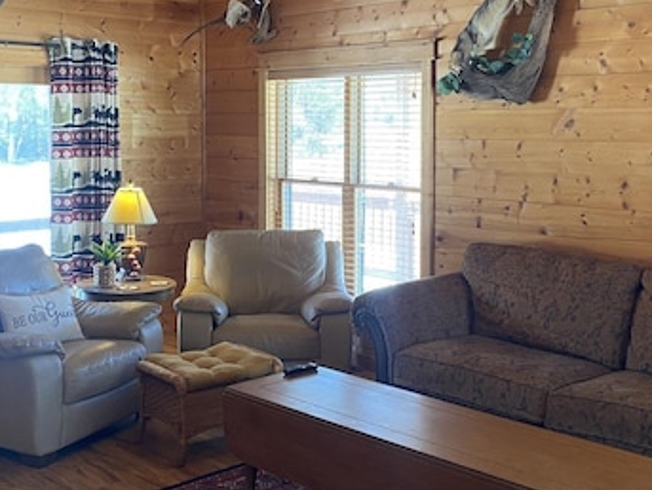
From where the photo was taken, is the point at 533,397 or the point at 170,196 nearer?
the point at 533,397

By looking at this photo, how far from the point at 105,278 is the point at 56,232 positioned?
3.97ft

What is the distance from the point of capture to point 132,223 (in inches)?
215

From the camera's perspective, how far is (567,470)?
301 cm

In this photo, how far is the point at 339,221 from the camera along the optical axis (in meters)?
6.36

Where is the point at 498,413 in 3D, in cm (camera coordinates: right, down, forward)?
(77, 75, 431)

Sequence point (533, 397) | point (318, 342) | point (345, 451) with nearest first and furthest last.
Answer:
point (345, 451) → point (533, 397) → point (318, 342)

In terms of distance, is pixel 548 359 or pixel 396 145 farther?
pixel 396 145

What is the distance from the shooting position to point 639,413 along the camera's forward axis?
12.5 ft

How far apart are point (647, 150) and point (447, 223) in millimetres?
1303

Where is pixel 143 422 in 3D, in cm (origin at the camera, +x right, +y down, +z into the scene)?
(-89, 86, 465)

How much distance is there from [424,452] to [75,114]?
413 cm

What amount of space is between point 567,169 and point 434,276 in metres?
0.96

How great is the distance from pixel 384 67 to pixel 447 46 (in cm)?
51

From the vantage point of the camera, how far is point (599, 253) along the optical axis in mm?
4898

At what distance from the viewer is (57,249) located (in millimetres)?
6455

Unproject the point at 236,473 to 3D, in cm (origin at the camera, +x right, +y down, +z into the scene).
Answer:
(-40, 102, 430)

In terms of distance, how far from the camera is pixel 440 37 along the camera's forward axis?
551 centimetres

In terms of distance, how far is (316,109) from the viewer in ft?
21.0

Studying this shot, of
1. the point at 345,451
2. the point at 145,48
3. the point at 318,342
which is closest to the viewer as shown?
the point at 345,451

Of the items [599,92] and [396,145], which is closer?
[599,92]

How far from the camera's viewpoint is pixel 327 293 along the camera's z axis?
17.8ft

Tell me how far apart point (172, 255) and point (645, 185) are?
3.74 meters
